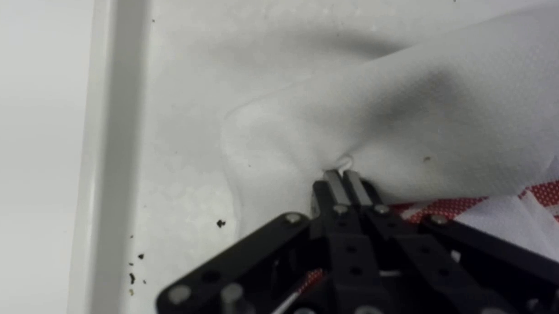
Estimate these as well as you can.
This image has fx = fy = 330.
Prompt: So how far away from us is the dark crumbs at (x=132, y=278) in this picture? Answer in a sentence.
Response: The depth of the dark crumbs at (x=132, y=278) is 20.0 cm.

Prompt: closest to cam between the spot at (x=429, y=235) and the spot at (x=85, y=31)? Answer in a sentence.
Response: From the camera's viewpoint, the closer of the spot at (x=429, y=235) and the spot at (x=85, y=31) is the spot at (x=429, y=235).

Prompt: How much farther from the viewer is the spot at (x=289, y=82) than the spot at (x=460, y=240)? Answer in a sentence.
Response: The spot at (x=289, y=82) sits deeper in the scene than the spot at (x=460, y=240), by 7.3 cm.

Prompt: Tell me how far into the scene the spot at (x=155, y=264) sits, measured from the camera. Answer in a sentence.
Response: The spot at (x=155, y=264) lies at roughly 19.7 cm from the camera.

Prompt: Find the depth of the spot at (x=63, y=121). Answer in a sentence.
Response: The estimated depth of the spot at (x=63, y=121) from the camera is 20.9 cm.

